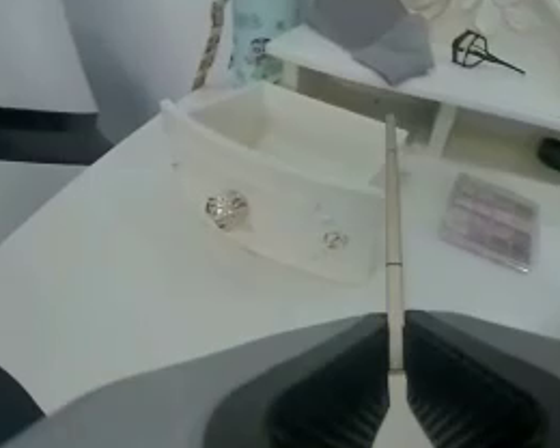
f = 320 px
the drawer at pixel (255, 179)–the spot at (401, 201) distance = 13.7 cm
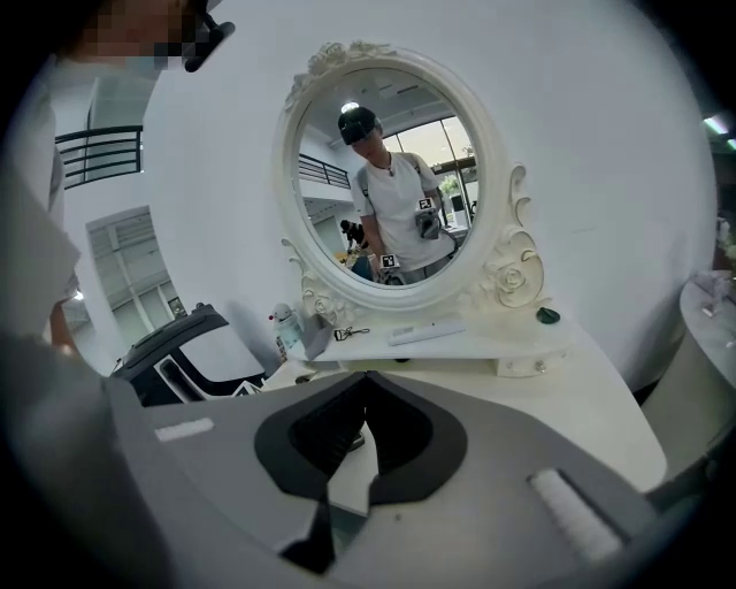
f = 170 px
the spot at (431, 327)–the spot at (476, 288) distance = 13.9 cm
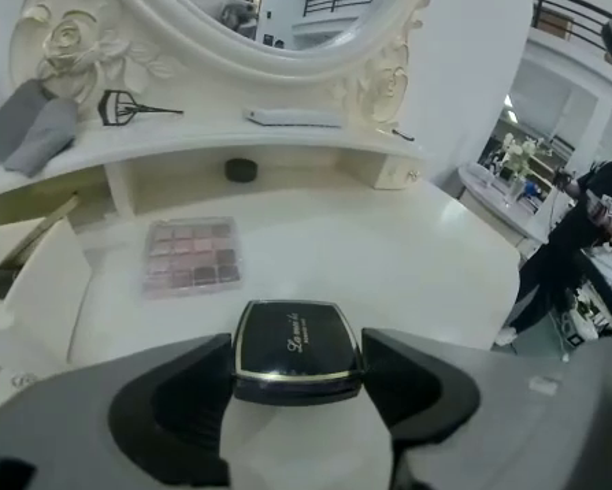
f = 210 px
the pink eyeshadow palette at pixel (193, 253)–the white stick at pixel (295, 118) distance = 20.6 cm
